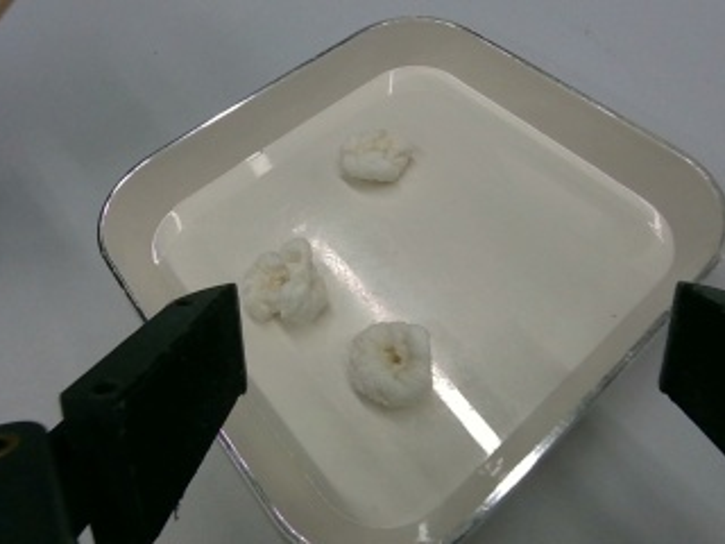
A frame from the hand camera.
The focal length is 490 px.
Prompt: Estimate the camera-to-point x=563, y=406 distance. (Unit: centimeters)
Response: 11.4

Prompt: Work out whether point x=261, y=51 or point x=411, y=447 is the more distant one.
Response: point x=261, y=51

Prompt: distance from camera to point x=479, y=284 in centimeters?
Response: 14.6

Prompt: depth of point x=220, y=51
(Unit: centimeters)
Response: 23.1

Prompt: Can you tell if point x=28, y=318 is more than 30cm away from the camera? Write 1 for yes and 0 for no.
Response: 0

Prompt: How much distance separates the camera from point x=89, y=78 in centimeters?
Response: 23.3

